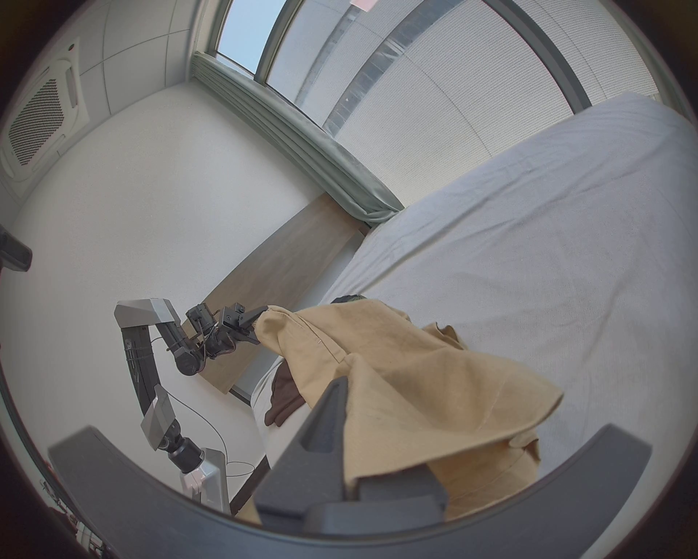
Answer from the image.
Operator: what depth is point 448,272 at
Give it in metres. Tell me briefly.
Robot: About 0.430 m.
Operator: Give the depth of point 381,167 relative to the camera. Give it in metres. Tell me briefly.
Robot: 1.197 m, roughly.
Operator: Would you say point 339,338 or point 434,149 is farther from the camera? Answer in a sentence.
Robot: I'd go with point 434,149.
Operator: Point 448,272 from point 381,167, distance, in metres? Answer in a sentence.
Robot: I'd say 1.087 m.
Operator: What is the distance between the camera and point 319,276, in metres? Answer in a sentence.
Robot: I'd estimate 1.198 m.
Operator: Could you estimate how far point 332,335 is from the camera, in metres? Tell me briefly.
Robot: 0.267 m or so.
